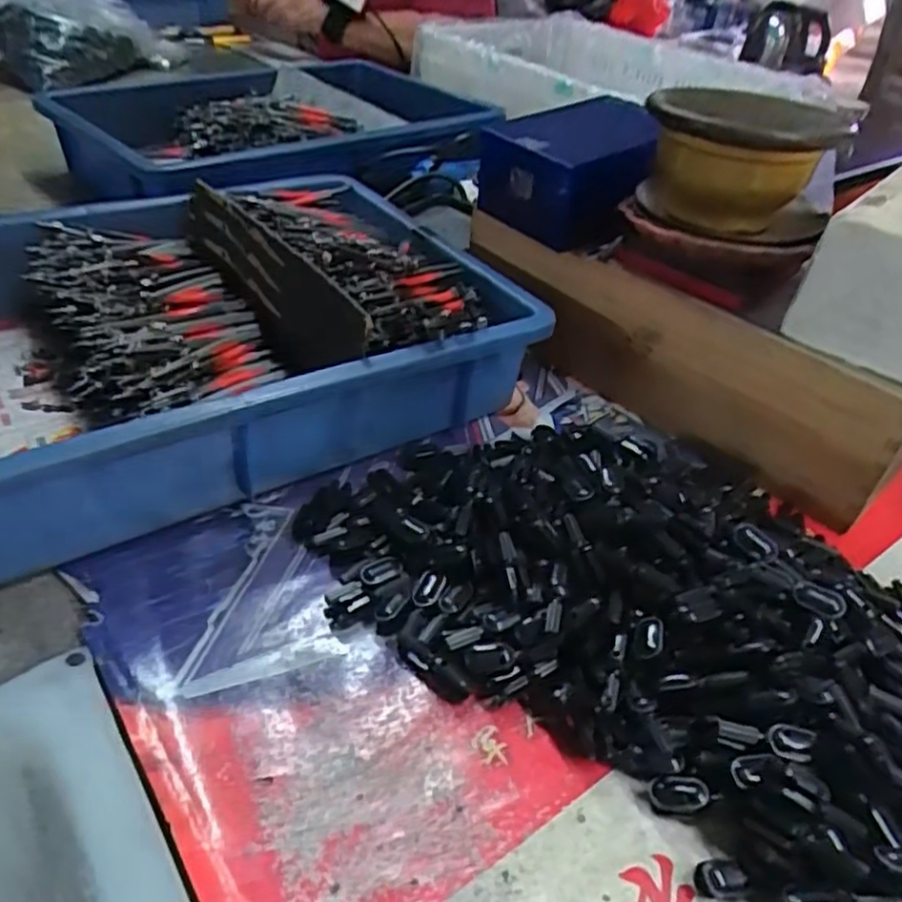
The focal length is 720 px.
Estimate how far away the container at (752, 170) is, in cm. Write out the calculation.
Opposite edges: (646, 107), (867, 107)
True size: about 13.8 cm
Apparent size = 867 - 646 = 221 px
Distance = focal length * true size / apparent size = 720 * 13.8 / 221 = 45.0 cm
